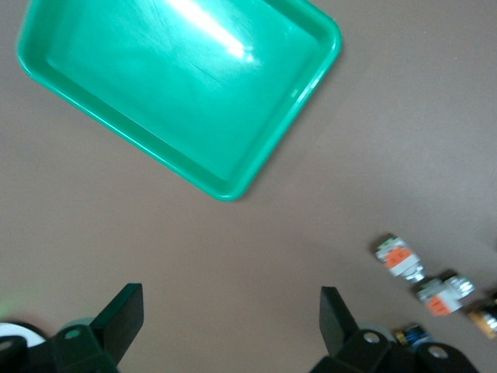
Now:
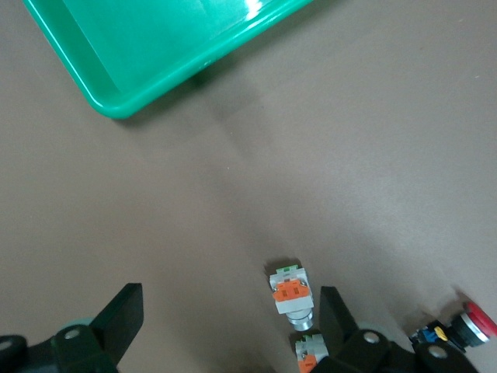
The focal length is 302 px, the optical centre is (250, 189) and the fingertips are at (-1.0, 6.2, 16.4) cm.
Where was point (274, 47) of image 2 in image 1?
[310, 107]
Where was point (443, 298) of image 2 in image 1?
out of view
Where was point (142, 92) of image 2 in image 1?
[244, 176]
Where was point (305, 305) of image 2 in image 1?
[411, 262]
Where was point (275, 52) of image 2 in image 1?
[312, 110]
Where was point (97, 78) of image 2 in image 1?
[211, 181]
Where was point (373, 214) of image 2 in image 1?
[429, 178]
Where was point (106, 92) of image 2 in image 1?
[221, 186]
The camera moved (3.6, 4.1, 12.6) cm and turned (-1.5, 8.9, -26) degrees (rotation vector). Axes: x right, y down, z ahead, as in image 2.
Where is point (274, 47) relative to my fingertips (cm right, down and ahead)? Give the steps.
Same point in image 1: (310, 107)
Lens distortion: small
Corrected for the turn = (310, 107) rotated by (1.5, -8.9, 26) degrees = (295, 125)
Disparity in y = 125 - 47 = 78 px
Pixels from centre = 125 - 189 = -64 px
Depth = (focal length * move down - pixels from centre * move ahead) / disparity = (302 * 4.1 - (-64) * 12.6) / 78 = (1238.2 - (-806.4)) / 78 = 2044.6 / 78 = 26.2 cm
Right of the camera = (x - centre x) * depth / focal length = (274 - 250) * 26.2 / 302 = 2.1 cm
Down from the camera = (y - centre y) * depth / focal length = (47 - 189) * 26.2 / 302 = -12.3 cm
Offset = (right, down, depth) - fingertips = (2.1, -12.3, 26.2) - (-1.0, 6.2, 16.4) = (3.1, -18.5, 9.8) cm
If I closed now, would that point be between the fingertips? no
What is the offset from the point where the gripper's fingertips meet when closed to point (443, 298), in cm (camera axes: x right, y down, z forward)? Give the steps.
Same point in image 1: out of view, so can't triangulate
Estimated depth ~ 31.4 cm
Right of the camera ~ 20.3 cm
Down from the camera ~ 11.5 cm
Offset = (right, down, depth) - fingertips = (20.3, 11.5, 31.4) - (-1.0, 6.2, 16.4) = (21.3, 5.3, 15.0) cm
If I closed now, would that point be between the fingertips? no
